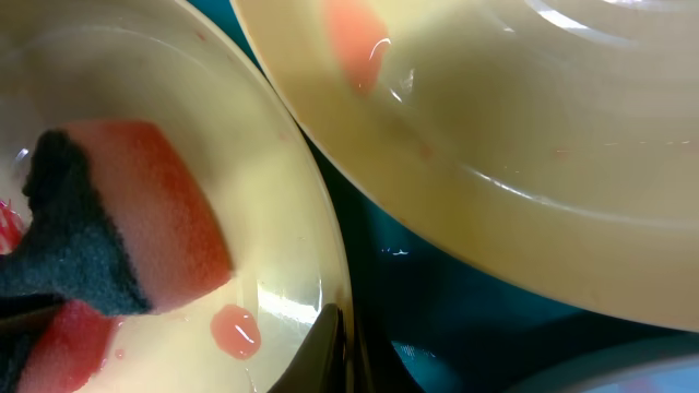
distance camera the surface at 81,274
Give it in centimetres. About 8.1 cm.
Give the depth of the surface at 196,258 relative to the camera. Give it in centimetres. Roughly 9.4 cm from the viewpoint.
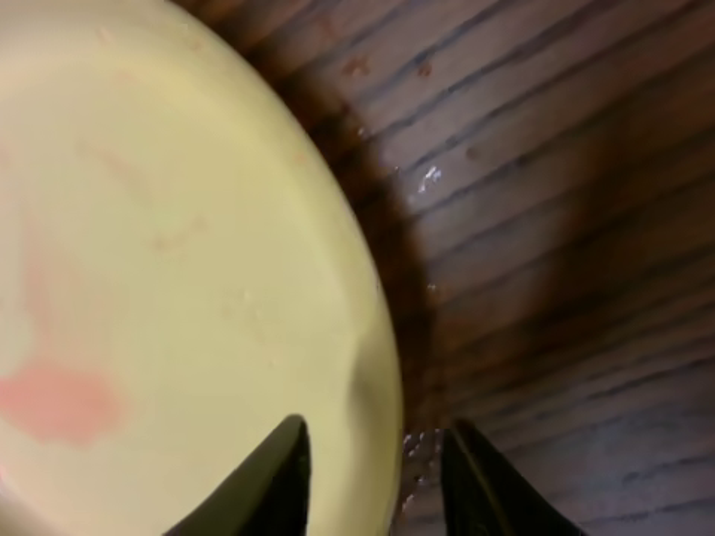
distance camera the surface at 37,399
Give it in centimetres. About 13.0 cm.
Give the depth of the surface at 642,268 relative to the camera. Give it in centimetres. Roughly 9.2 cm from the viewpoint.
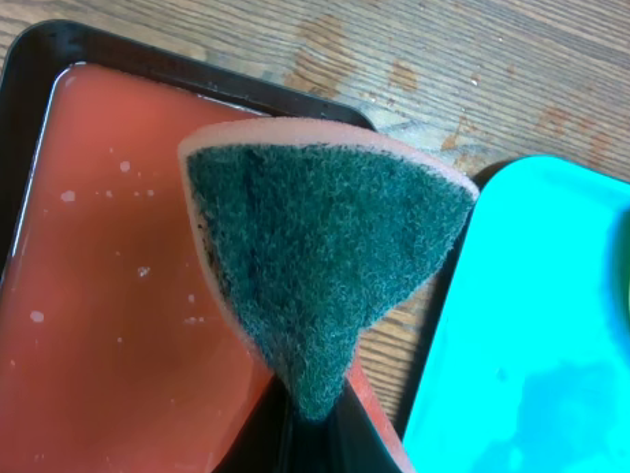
distance camera the surface at 176,460
Give it in centimetres. About 26.0 cm.
Give the depth of the surface at 514,443 relative to the camera. Give it in centimetres. Roughly 29.7 cm from the viewpoint.
